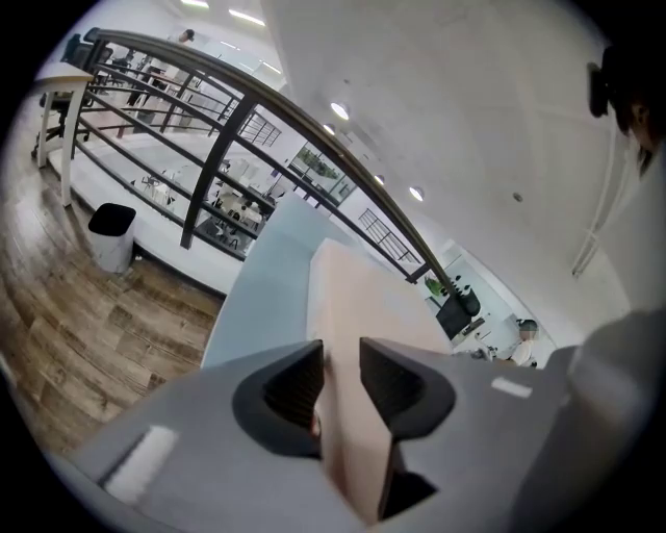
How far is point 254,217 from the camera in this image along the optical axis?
506.6 cm

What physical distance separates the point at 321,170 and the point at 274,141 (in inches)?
88.19

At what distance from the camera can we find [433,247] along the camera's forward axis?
442.3 centimetres

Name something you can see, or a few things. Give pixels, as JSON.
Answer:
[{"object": "folder", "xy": [359, 297]}, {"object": "dark railing", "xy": [245, 107]}]

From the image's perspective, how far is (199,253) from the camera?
76.5cm

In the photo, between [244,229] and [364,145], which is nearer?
[244,229]

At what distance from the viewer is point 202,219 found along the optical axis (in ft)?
11.574

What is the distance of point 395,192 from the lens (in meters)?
6.048

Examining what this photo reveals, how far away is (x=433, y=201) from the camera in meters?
4.555

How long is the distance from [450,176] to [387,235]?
9.732 feet

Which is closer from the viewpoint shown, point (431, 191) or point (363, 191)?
point (363, 191)

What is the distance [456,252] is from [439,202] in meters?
1.713

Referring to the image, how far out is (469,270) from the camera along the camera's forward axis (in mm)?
4296

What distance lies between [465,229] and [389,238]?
2.673 metres

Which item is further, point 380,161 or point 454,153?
point 380,161

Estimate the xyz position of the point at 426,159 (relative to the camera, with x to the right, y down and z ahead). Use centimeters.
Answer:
(253.7, -289.8, 352.3)

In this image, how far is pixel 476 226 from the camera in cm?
323.3

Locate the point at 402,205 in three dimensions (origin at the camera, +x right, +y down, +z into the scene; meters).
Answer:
(2.660, -2.303, 5.713)
